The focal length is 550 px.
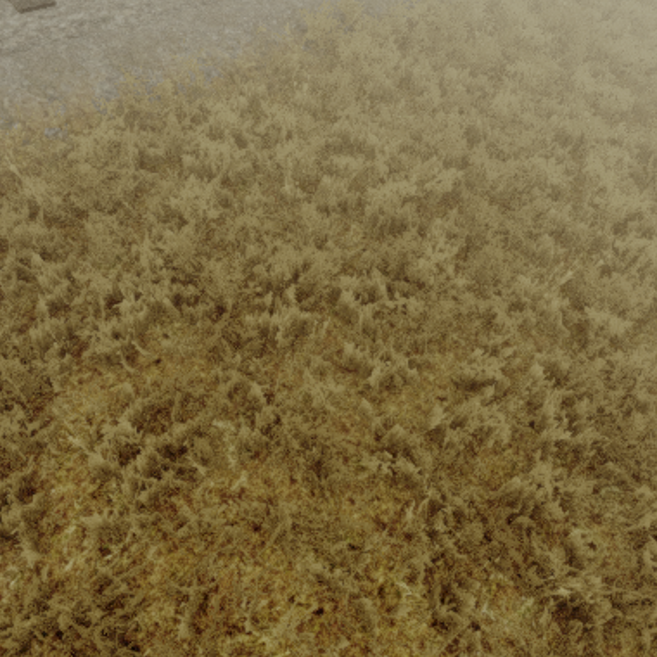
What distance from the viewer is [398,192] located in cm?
642

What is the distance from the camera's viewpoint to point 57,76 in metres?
6.43

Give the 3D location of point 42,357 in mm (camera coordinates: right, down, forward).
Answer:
(-2531, 224, 5022)

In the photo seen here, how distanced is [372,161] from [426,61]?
2267 mm

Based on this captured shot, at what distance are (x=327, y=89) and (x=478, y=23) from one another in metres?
3.71

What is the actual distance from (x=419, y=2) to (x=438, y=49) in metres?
1.06

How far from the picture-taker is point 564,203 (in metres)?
6.47

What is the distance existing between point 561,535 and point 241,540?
2594 mm

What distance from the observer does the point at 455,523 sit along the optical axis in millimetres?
4704

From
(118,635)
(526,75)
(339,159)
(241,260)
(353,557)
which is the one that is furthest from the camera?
(526,75)

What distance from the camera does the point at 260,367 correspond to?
5077 mm

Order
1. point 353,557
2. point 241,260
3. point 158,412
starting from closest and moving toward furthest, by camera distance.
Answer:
1. point 353,557
2. point 158,412
3. point 241,260

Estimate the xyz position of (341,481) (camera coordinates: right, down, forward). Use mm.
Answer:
(114, 1239, 4734)

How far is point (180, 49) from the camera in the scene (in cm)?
707

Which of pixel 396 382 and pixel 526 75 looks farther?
pixel 526 75

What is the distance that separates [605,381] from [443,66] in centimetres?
557

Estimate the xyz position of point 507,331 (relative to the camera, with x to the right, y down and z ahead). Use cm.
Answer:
(184, 0, 566)

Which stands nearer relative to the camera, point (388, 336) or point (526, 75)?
point (388, 336)

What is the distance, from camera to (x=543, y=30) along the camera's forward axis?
28.9ft

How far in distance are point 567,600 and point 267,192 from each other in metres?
4.95

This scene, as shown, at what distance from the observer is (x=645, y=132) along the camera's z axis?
7939mm

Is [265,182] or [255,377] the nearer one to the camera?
[255,377]

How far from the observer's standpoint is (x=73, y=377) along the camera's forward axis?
503cm
